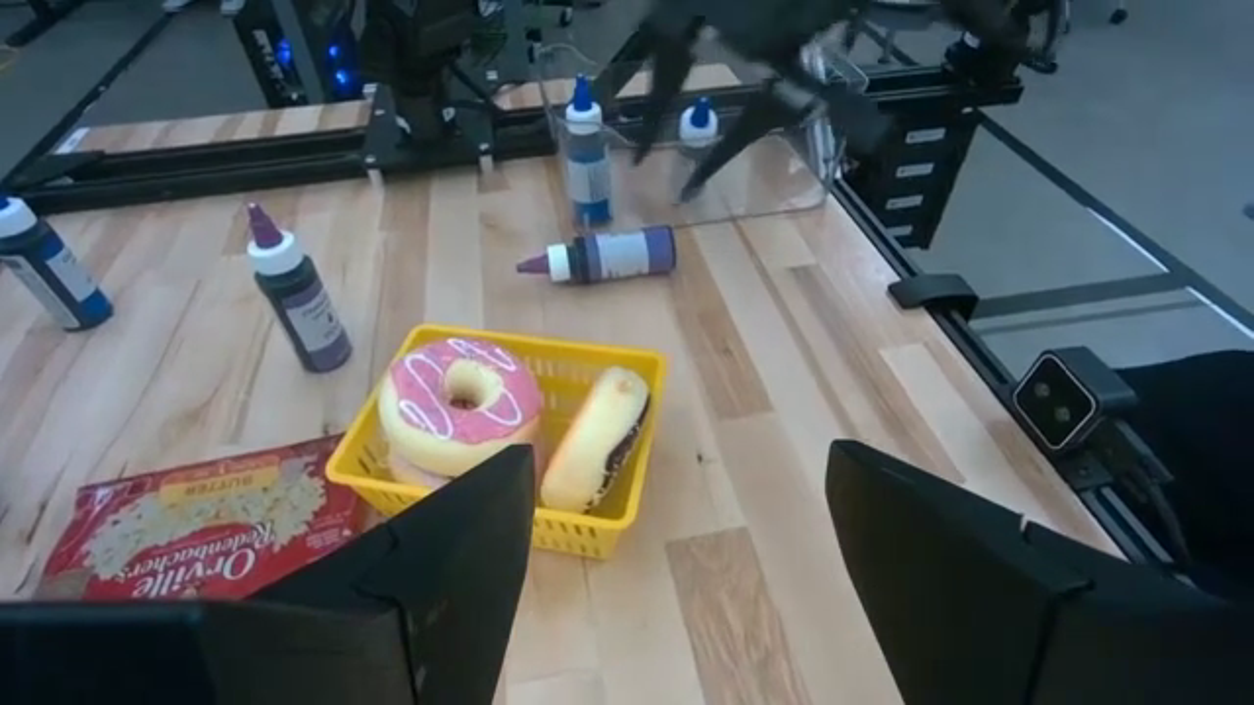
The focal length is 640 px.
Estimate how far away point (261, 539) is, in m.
0.332
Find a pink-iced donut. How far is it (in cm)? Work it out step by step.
Position in the image: (459, 394)
Edge pixels: (386, 437), (528, 370)
Apparent span = √((528 - 386)² + (437 - 370)²) = 157 px
True span ≈ 8.0 cm
Depth = focal length · true span / apparent span = 640 · 8.0 / 157 = 32.6 cm
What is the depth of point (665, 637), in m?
0.305
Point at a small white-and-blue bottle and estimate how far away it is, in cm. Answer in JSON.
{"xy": [36, 255], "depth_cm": 43.2}
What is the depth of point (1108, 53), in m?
3.103
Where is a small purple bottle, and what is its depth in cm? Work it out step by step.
Position in the image: (620, 255)
Edge pixels: (516, 269), (675, 247)
Apparent span = √((675 - 516)² + (269 - 247)²) = 161 px
True span ≈ 12.7 cm
Depth = focal length · true span / apparent span = 640 · 12.7 / 161 = 50.5 cm
